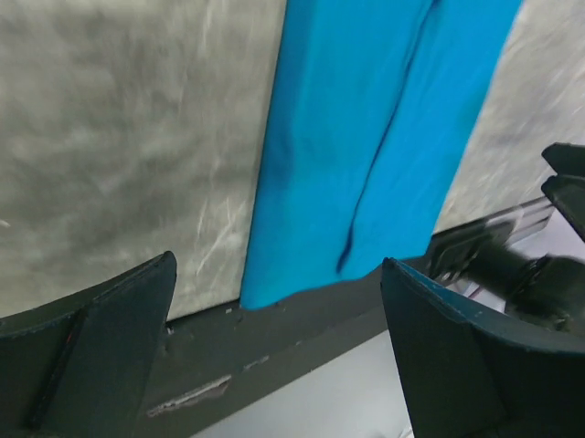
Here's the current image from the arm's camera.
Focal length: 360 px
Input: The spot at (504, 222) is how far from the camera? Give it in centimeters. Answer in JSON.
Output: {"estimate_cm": 49.3}
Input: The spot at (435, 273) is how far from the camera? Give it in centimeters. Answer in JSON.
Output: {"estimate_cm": 41.9}
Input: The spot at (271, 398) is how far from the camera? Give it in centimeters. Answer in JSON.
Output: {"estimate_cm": 33.4}
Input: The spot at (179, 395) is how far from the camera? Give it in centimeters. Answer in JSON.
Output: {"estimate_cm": 24.6}
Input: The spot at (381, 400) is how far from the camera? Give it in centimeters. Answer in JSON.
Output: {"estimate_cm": 50.3}
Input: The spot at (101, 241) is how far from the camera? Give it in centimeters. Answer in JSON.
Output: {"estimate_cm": 17.0}
